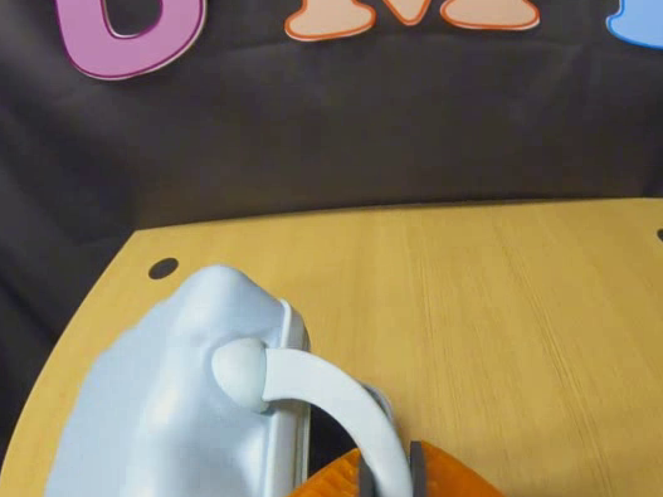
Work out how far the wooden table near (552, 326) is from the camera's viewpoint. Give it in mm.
394 mm
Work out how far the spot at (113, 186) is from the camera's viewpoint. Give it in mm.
653 mm
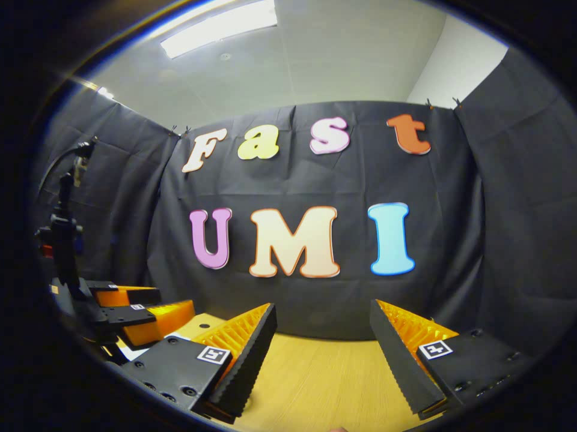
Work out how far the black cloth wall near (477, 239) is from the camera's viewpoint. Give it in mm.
517 mm
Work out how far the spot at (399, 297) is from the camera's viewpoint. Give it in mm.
586 mm
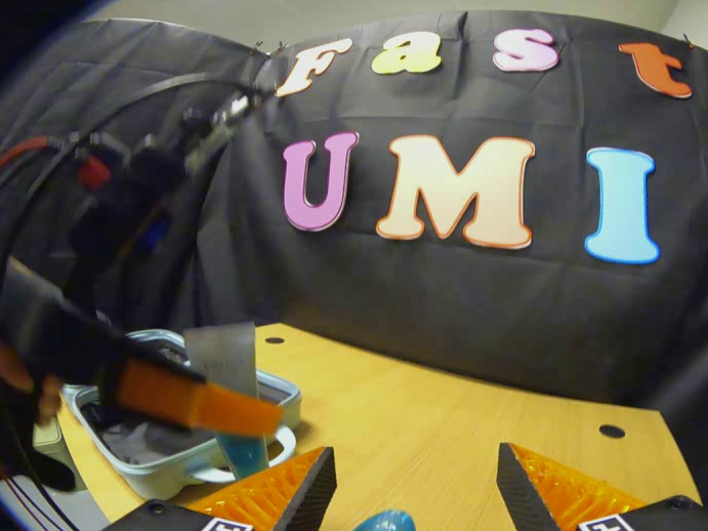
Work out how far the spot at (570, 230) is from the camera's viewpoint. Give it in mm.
609 mm
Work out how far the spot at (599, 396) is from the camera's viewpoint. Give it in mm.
545 mm
